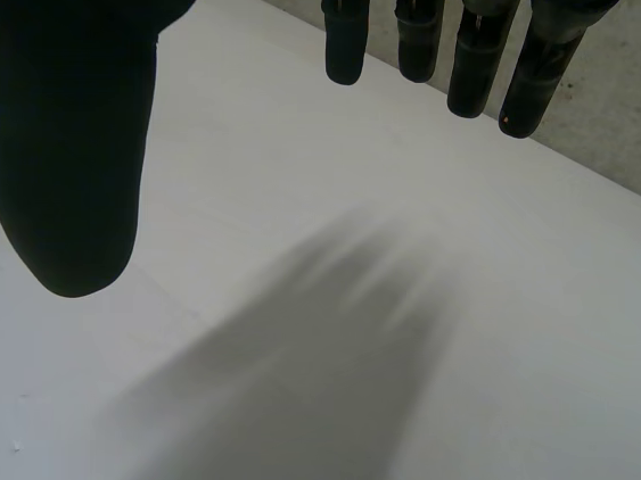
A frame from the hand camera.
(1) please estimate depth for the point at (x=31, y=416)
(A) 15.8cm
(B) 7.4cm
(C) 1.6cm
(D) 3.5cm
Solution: A
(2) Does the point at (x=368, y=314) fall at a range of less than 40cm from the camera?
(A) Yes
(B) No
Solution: A
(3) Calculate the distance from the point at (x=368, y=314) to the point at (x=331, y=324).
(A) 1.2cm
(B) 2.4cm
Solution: B
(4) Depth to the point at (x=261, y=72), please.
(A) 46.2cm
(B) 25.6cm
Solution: A
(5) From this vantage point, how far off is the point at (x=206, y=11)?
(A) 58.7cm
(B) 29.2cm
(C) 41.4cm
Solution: A
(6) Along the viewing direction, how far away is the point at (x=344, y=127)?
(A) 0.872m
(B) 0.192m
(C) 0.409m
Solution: C
